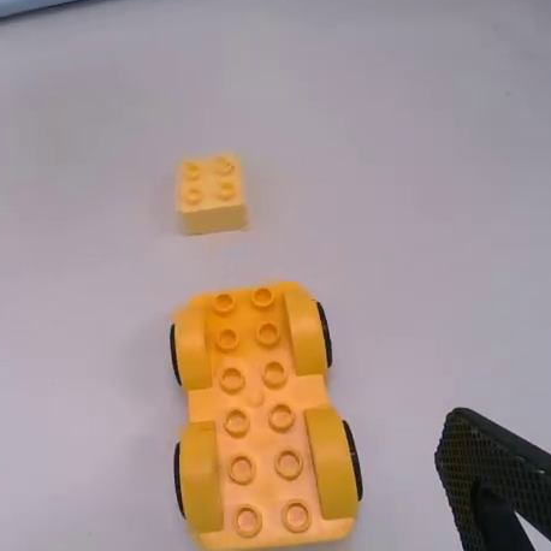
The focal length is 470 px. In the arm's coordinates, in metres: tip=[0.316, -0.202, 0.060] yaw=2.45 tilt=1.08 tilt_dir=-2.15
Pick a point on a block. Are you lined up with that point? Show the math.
Block: at (213, 195)
Spot straight below the gripper: (261, 496)
Gap right in the image ~ -0.014 m
Gap up in the image ~ 0.133 m
Image right, in the arm's axes = (cos(yaw), sin(yaw)) = (cos(2.45), sin(2.45)) = (-0.770, 0.638)
Image up, in the arm's axes = (-sin(yaw), cos(yaw)) = (-0.638, -0.770)
Move = gap right * image right + gap up * image up = -0.014 * (-0.770, 0.638) + 0.133 * (-0.638, -0.770) = (-0.074, -0.111) m
Goal = tip + move = (0.316, -0.202) + (-0.074, -0.111) = (0.242, -0.313) m
Distance to move = sqrt((-0.074)**2 + (-0.111)**2) = 0.133 m
Lined up (within 0.02 m)? 0.133 >= 0.02, so no
